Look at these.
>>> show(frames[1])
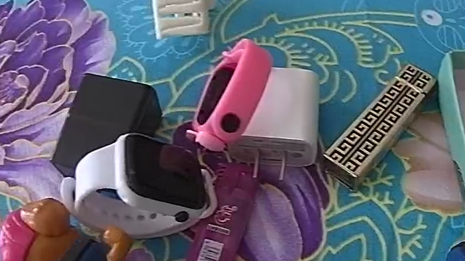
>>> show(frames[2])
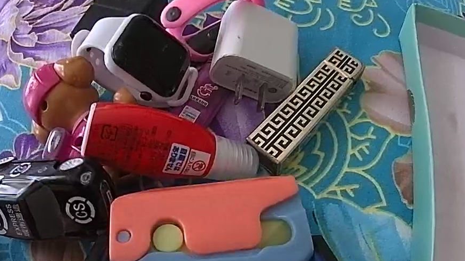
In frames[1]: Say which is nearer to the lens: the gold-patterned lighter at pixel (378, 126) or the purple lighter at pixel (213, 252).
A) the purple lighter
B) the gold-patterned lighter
A) the purple lighter

